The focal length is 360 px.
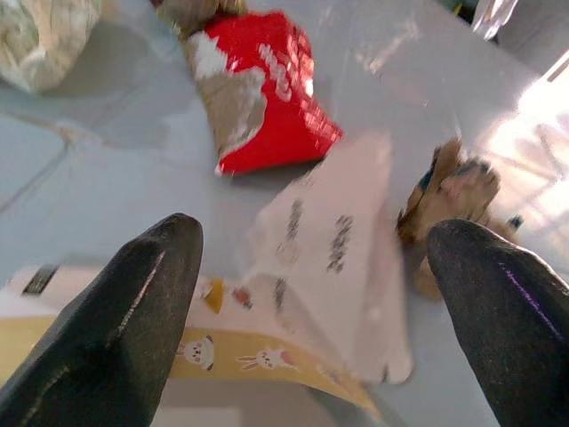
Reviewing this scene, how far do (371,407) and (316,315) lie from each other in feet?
0.121

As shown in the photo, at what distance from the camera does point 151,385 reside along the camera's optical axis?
0.068m

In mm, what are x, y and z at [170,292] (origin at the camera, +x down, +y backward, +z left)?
(18, -76, 24)

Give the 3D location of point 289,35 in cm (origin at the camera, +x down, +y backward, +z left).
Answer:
(-11.1, -23.5, -0.3)

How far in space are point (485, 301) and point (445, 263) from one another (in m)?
0.018

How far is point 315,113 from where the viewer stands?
211 millimetres

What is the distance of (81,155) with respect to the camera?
0.154m

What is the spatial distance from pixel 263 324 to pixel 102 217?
2.91 inches

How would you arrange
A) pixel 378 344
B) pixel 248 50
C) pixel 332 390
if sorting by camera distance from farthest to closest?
pixel 248 50, pixel 378 344, pixel 332 390

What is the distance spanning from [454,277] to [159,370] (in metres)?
0.070

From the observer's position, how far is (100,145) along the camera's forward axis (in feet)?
0.529

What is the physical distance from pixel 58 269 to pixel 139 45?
0.511 feet

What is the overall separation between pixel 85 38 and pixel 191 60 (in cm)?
6.6

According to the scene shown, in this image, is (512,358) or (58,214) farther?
(58,214)

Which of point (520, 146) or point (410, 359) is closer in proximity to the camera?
point (410, 359)

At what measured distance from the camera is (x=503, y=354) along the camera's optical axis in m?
0.070

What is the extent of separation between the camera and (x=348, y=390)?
0.409ft

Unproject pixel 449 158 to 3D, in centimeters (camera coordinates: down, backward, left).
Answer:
(-2.4, -18.4, -8.4)

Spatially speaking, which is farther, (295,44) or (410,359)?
(295,44)

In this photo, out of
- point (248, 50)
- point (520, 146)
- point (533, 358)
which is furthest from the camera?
point (520, 146)

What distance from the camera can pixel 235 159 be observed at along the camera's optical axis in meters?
0.174

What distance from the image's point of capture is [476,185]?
172mm

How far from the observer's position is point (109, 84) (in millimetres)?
189
